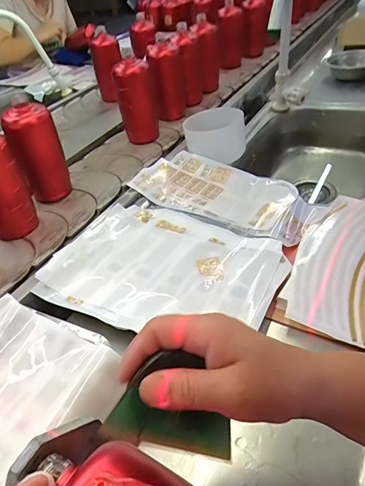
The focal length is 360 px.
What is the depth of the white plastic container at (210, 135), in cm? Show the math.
Edge pixels: (183, 134), (246, 134)
Physical size ≈ 13.3 cm
Apparent size = 246 - 183 = 63 px
Distance = focal length × physical size / apparent size = 360 × 13.3 / 63 = 76.0 cm
